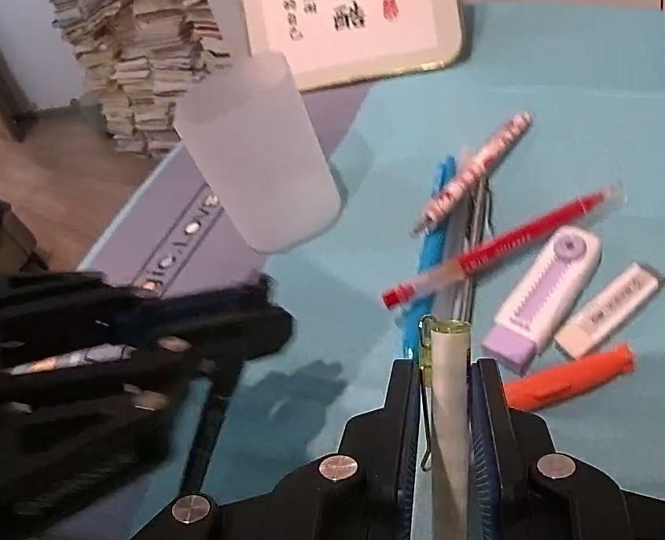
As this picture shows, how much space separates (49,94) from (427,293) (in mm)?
3058

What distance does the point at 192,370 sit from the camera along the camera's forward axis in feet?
0.450

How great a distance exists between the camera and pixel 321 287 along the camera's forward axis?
260mm

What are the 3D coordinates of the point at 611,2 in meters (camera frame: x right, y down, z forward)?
(0.360, -0.367, 0.501)

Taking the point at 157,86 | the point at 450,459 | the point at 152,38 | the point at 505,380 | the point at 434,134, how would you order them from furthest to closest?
the point at 157,86
the point at 152,38
the point at 434,134
the point at 505,380
the point at 450,459

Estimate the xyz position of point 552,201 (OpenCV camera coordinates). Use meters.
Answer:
(0.119, -0.037, 0.243)

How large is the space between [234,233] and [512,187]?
0.585ft

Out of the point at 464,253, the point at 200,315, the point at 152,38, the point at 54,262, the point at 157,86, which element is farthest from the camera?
the point at 54,262

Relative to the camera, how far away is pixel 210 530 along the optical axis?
0.069m

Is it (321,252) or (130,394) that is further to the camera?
(321,252)

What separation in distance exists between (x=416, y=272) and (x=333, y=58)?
0.239 m

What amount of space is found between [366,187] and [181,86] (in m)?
1.105

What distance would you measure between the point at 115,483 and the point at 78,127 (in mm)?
2601

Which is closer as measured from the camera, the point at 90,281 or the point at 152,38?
the point at 90,281

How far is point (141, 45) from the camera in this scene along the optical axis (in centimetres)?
118.1

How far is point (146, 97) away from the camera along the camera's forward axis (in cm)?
135.6

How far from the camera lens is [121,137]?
1.645m

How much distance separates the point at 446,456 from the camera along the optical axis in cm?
11.2

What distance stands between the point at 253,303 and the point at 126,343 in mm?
48

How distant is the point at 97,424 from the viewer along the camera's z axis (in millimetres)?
103

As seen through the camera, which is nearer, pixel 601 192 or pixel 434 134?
pixel 601 192

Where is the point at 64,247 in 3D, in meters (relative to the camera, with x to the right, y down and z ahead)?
(-0.931, -0.062, 1.483)

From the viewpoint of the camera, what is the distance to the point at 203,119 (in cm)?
26.5
